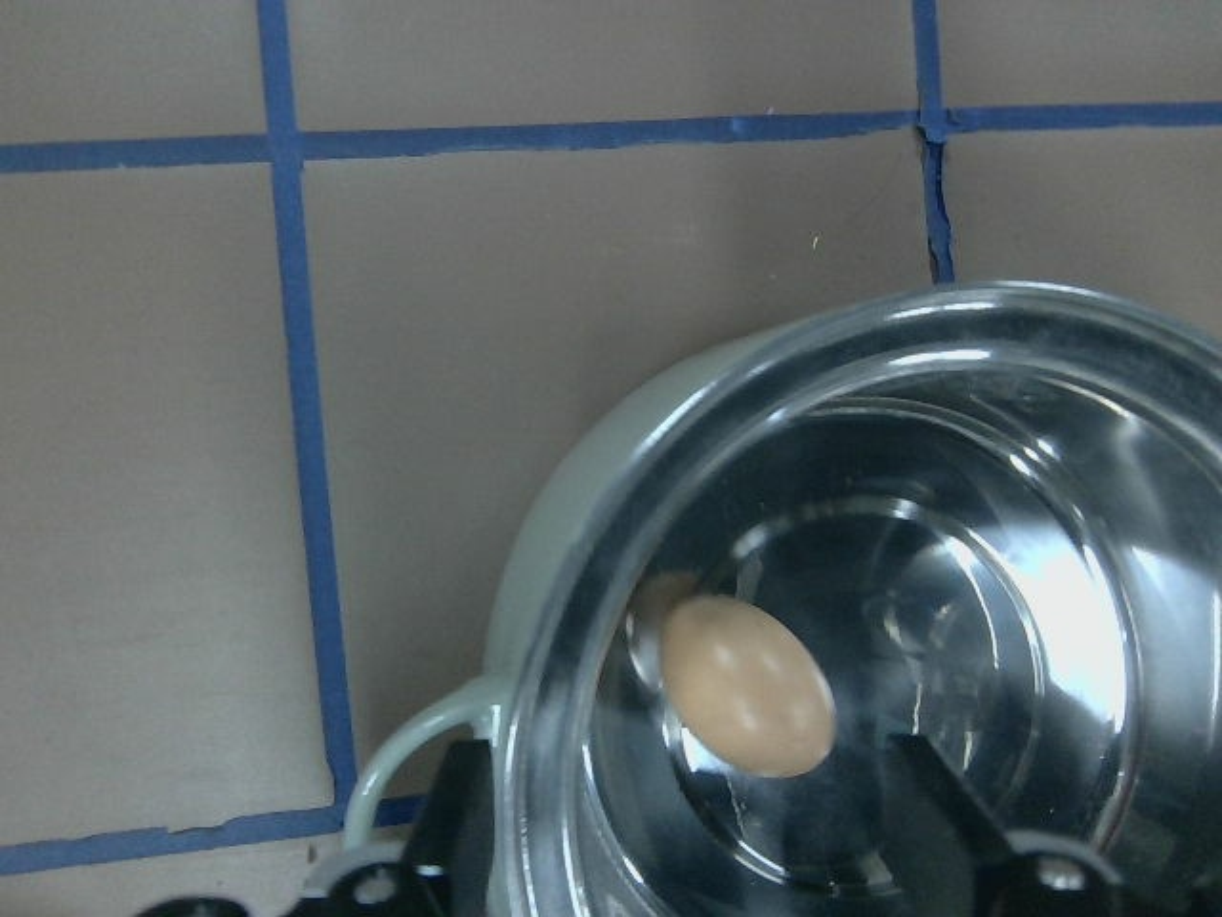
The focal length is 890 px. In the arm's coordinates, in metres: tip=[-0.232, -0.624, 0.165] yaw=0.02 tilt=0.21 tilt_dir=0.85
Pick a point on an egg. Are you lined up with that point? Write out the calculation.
Egg: pixel (745, 686)
Going straight down, the gripper lands at: (588, 637)
Offset right in the image ≈ 0.038 m
Offset up in the image ≈ -0.005 m
Image right, in the arm's axes = (cos(yaw), sin(yaw)) = (cos(0.02), sin(0.02)) = (1.000, 0.020)
Image up, in the arm's axes = (-sin(yaw), cos(yaw)) = (-0.020, 1.000)
Move = offset right · image right + offset up · image up = 0.038 · (1.000, 0.020) + (-0.005) · (-0.020, 1.000) = (0.038, -0.004) m
New position = tip + move = (-0.232, -0.624) + (0.038, -0.004) = (-0.194, -0.628) m
Distance to move = √(0.038² + (-0.004)²) = 0.038 m
Lined up (within 0.02 m)? 0.038 ≥ 0.02, so no
